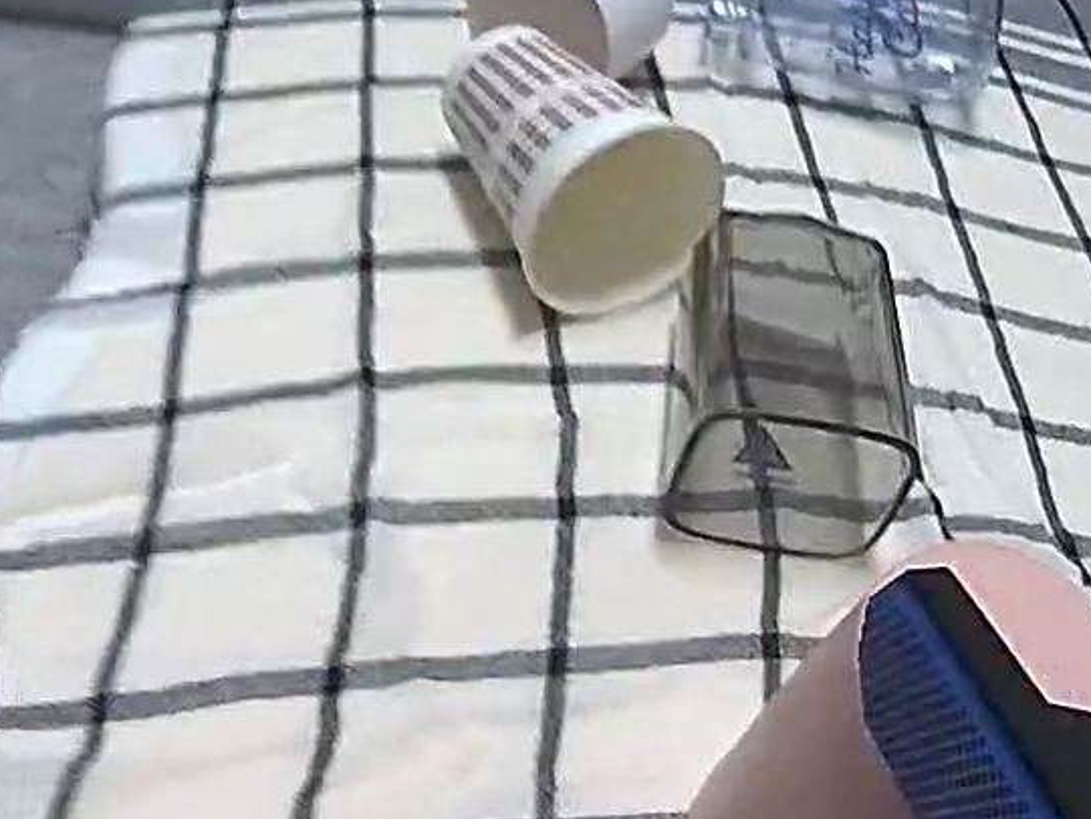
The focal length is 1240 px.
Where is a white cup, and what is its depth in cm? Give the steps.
Location: (601, 188)
Endpoints: (518, 246), (621, 86)
Size in the image = √((621 − 518)² + (246 − 86)²) = 190 px
Actual size ≈ 6.2 cm
Depth = focal length × actual size ÷ size in the image = 1240 × 6.2 ÷ 190 = 40.5 cm
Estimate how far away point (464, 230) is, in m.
0.444
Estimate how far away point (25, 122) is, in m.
1.262
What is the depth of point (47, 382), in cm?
37.9
